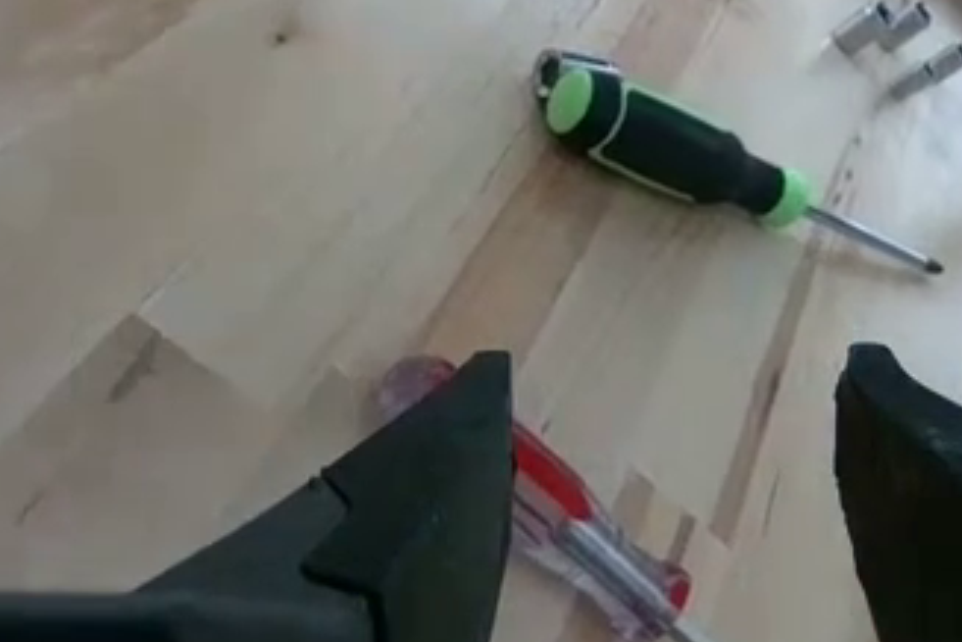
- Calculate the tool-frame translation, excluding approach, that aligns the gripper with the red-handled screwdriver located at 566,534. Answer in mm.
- left 18 mm and down 97 mm
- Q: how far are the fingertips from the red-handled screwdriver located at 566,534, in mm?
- about 143 mm
